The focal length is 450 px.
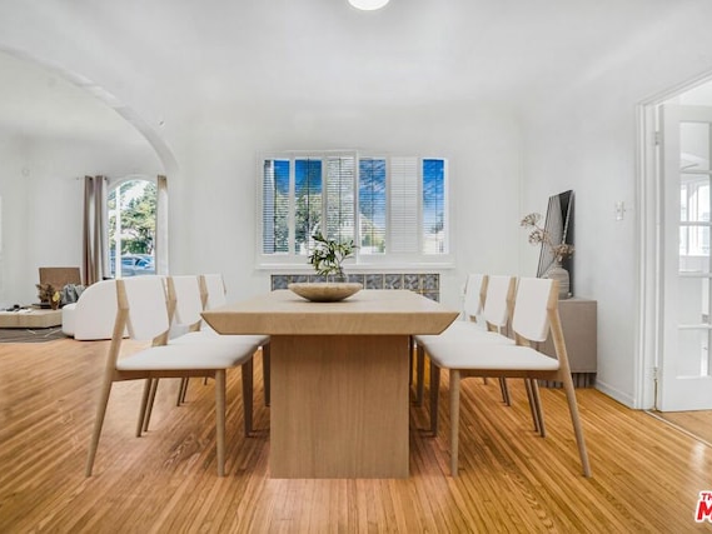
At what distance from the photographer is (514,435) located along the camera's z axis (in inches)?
94.9

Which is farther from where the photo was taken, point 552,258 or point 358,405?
point 552,258

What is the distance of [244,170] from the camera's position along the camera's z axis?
494 cm

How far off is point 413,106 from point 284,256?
2070 millimetres

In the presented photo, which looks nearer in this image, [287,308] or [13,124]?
[287,308]

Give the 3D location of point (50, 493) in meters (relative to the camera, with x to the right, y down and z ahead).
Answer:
(-1.21, 0.90, 1.80)

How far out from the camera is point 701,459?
2147mm

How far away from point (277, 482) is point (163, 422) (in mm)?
1078

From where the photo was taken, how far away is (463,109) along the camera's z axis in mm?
4787

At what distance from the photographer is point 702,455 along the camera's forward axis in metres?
2.19

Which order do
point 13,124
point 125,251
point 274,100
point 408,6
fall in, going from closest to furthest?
point 408,6 → point 274,100 → point 13,124 → point 125,251

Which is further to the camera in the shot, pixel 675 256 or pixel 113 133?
pixel 113 133

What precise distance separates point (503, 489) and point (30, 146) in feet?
31.5

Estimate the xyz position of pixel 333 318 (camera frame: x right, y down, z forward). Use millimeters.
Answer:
(-83, 189, 1681)

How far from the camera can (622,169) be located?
309 centimetres

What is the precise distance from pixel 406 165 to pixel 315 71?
5.01 feet

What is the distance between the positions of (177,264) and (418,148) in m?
2.85

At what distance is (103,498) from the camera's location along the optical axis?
5.79 feet

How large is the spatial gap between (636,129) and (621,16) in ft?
2.24

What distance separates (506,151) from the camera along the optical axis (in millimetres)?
4936

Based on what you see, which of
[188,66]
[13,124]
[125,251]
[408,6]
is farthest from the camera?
[125,251]

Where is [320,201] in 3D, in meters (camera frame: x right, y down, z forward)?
(-0.38, -0.70, 4.92)

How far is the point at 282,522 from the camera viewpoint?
159cm
